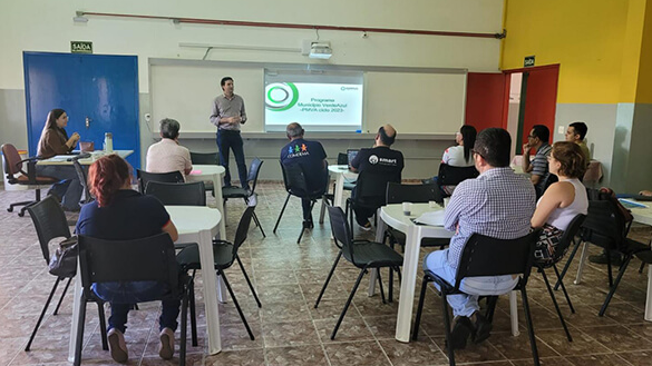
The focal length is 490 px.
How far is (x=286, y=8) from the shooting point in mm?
8062

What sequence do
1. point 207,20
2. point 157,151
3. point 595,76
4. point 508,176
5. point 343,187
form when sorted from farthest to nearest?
1. point 207,20
2. point 595,76
3. point 343,187
4. point 157,151
5. point 508,176

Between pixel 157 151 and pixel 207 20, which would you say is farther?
pixel 207 20

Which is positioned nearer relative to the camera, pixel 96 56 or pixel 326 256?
pixel 326 256

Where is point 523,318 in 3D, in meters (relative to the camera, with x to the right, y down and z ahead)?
(1.31, 0.90, 3.28)

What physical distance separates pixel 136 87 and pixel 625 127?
6.95 metres

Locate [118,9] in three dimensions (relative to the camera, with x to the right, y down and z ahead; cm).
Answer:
(-320, -268, 759)

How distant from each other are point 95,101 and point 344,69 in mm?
4086

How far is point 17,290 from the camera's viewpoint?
11.6 feet

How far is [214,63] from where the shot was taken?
792 cm

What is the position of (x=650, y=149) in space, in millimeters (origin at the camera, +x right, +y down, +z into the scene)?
(3899, -402, 5934)

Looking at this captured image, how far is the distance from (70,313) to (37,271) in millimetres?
976

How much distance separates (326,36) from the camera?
8284 mm

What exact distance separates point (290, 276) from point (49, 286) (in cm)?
178

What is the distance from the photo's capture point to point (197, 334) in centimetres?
296

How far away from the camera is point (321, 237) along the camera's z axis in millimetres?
5157

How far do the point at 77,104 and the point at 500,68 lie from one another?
7224 millimetres

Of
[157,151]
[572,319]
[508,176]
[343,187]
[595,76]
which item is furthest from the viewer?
[595,76]

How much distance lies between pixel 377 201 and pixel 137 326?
2378 millimetres

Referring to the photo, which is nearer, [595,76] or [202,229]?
[202,229]

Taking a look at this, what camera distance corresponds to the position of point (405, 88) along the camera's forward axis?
341 inches

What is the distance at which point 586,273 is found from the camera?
4256 mm

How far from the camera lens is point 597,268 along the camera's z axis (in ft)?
14.4
